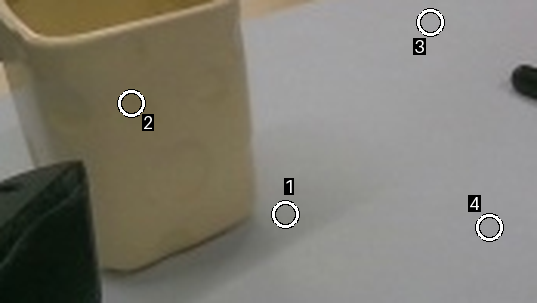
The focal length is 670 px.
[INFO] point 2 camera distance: 24.6 cm
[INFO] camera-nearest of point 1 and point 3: Point 1
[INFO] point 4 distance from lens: 29.7 cm
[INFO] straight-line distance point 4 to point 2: 16.6 cm
